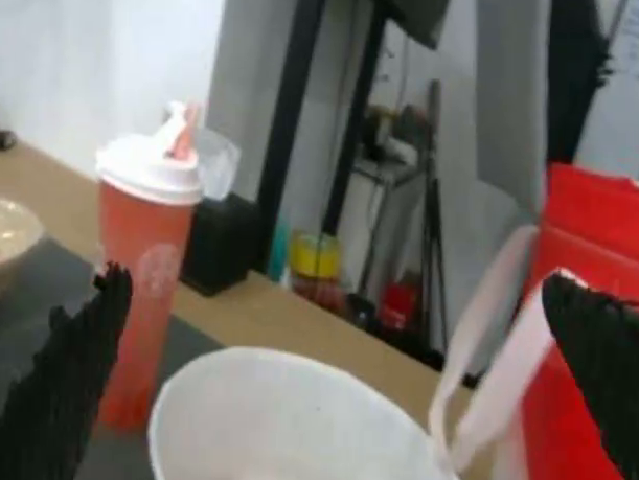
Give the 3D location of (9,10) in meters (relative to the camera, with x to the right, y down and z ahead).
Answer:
(-0.618, -0.342, 1.007)

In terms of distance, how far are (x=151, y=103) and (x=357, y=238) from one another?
1.059 meters

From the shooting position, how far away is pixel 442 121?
106.63 inches

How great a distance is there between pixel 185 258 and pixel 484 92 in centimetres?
143.9

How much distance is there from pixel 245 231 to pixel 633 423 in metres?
0.721

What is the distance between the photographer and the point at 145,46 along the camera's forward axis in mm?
904

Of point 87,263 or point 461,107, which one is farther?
point 461,107

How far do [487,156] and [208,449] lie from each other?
168.5 cm

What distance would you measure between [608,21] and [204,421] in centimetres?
242.6

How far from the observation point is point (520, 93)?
1620 mm

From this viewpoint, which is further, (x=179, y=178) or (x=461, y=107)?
(x=461, y=107)

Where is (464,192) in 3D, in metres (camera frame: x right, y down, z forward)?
(0.761, -0.183, 2.718)

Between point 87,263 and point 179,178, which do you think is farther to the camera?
point 87,263

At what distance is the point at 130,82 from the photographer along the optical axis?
92.4 centimetres

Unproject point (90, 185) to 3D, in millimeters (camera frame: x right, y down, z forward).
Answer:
(-436, -77, 954)

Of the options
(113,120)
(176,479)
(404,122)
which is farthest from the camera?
(404,122)

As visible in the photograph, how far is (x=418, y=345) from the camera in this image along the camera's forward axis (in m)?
2.617

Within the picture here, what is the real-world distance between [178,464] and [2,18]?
95.0cm

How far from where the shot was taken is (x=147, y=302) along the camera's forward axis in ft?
1.400

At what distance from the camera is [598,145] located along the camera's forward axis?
2211 mm

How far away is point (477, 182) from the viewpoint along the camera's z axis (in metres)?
2.696

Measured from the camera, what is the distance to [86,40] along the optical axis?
94.9cm

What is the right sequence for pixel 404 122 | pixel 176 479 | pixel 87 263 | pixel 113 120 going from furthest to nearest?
pixel 404 122 > pixel 113 120 > pixel 87 263 > pixel 176 479
